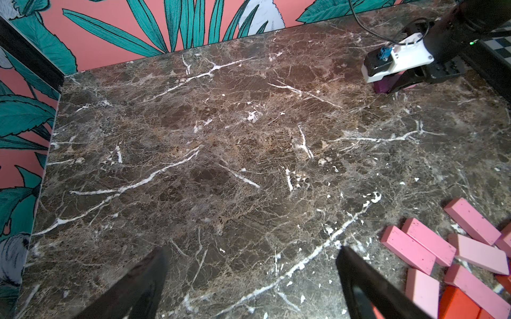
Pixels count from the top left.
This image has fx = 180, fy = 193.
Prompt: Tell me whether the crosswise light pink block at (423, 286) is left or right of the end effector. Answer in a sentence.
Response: It's right for the crosswise light pink block at (423, 286).

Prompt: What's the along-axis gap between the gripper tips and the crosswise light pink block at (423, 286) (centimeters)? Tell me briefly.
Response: 7.4 centimeters from the fingertips.

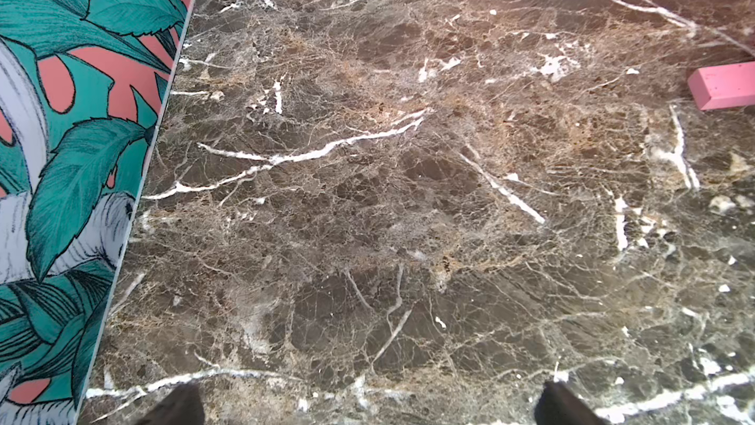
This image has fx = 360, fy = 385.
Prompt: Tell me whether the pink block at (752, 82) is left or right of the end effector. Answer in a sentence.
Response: It's right for the pink block at (752, 82).

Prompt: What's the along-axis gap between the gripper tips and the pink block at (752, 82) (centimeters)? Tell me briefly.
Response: 21.9 centimeters from the fingertips.

